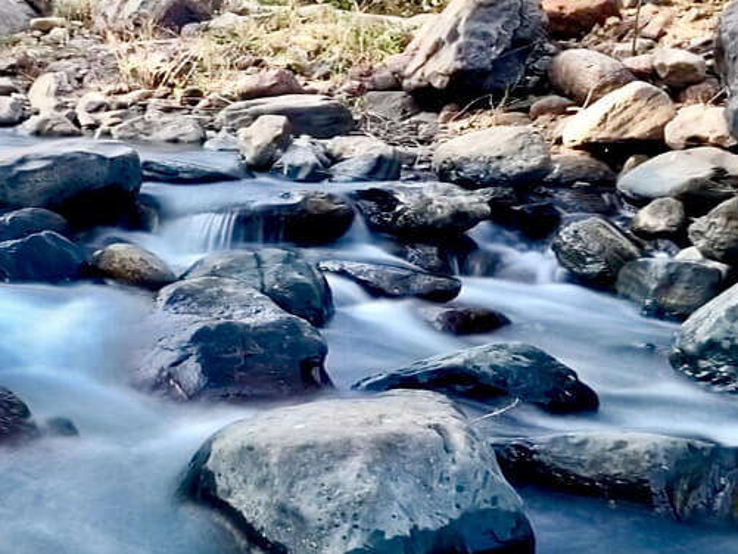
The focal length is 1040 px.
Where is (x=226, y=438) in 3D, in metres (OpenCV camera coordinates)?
(-0.37, 0.41, 2.66)

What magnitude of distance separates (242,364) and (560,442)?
106 centimetres

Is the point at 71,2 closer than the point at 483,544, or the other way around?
the point at 483,544

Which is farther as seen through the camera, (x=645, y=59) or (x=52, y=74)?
(x=52, y=74)

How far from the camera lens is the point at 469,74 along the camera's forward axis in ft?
24.7

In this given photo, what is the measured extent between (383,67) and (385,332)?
4473 mm

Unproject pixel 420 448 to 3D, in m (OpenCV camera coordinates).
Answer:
(0.12, 0.40, 2.45)

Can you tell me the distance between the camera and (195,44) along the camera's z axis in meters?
9.42

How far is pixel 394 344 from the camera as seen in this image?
14.0 ft

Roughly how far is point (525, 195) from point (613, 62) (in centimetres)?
169

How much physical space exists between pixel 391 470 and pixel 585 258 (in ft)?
10.1

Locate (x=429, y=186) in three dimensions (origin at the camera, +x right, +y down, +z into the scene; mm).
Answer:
(339, -509, 5888)

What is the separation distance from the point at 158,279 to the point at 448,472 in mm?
2500

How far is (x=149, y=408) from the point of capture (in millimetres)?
3354

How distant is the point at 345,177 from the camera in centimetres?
649

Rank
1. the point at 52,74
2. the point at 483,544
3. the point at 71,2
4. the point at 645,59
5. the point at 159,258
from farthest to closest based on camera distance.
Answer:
the point at 71,2 → the point at 52,74 → the point at 645,59 → the point at 159,258 → the point at 483,544

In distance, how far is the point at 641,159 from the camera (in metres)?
6.33

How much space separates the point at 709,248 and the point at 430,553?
118 inches

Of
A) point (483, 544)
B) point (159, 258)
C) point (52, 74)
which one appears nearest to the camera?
point (483, 544)

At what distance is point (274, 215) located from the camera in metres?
5.54

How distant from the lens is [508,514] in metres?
2.42

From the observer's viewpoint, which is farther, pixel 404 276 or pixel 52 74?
pixel 52 74

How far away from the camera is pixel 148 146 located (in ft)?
24.1
